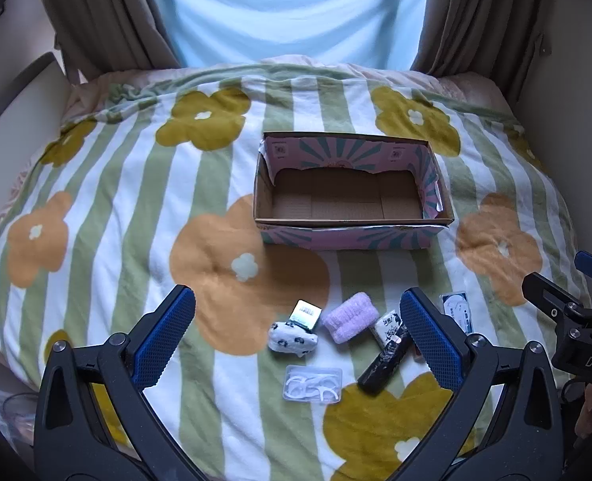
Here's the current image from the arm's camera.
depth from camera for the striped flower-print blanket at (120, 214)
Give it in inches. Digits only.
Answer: 17.1
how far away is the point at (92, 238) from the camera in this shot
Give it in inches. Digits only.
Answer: 15.5
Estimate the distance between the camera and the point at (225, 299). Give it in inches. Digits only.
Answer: 15.4
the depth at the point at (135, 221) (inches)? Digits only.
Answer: 16.9
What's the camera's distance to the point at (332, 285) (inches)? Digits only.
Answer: 15.3
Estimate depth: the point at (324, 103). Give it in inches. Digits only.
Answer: 22.6
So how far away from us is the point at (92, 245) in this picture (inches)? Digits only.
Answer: 15.3
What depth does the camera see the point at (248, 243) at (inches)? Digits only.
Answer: 16.7
